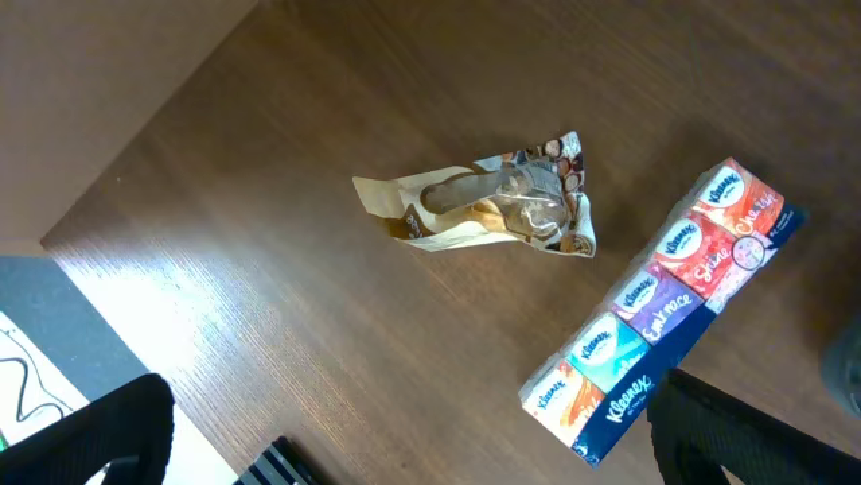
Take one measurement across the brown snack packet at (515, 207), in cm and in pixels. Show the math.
Actual span ≈ 17.4 cm
Endpoints: (391, 235), (584, 193)
Span in the image = sqrt((584 - 391)^2 + (235 - 193)^2) = 198 px
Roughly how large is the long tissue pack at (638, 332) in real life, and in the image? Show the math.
Actual span ≈ 26.3 cm
Endpoints: (554, 433), (764, 183)
Span in the image = sqrt((764 - 554)^2 + (433 - 183)^2) = 326 px
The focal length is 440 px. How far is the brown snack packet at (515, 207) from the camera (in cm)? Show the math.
Depth = focal length * actual span / span in the image = 440 * 17.4 / 198 = 38.7 cm
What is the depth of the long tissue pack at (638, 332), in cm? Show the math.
Depth = focal length * actual span / span in the image = 440 * 26.3 / 326 = 35.5 cm
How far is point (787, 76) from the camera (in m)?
0.411
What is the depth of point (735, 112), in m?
0.414
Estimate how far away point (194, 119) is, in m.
0.484
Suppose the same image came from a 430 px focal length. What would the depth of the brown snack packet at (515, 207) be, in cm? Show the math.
Depth = focal length * actual span / span in the image = 430 * 17.4 / 198 = 37.8 cm
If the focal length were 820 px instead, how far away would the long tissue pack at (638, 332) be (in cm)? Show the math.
Depth = focal length * actual span / span in the image = 820 * 26.3 / 326 = 66.2 cm
